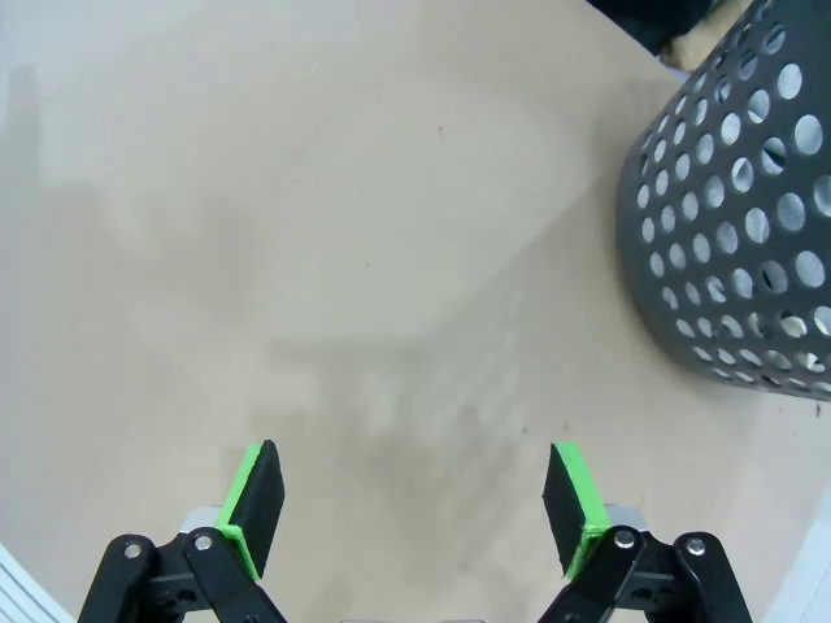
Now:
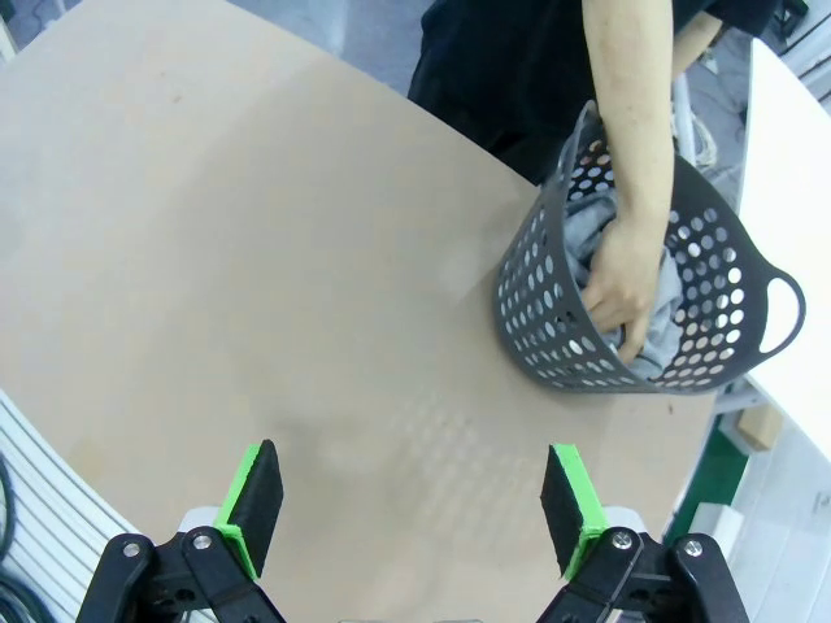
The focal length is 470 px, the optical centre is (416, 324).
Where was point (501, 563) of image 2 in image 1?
out of view
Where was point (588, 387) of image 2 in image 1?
[778, 383]
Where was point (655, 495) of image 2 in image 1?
[784, 529]
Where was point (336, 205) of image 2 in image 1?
[360, 47]
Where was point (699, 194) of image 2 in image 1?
out of view
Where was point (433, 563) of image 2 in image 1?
out of view
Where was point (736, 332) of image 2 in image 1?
out of view
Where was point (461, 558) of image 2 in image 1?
out of view
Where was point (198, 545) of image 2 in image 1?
on the gripper
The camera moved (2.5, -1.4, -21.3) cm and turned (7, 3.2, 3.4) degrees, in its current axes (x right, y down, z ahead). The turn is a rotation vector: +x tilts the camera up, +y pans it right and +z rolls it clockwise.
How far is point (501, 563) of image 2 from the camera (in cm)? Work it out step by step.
Match in image 1: out of view, so can't triangulate
Estimated depth ≈ 44.0 cm
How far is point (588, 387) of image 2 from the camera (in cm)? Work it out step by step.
Match in image 1: (778, 383)
Lens distortion: too large to triangulate
Estimated depth ≈ 41.8 cm
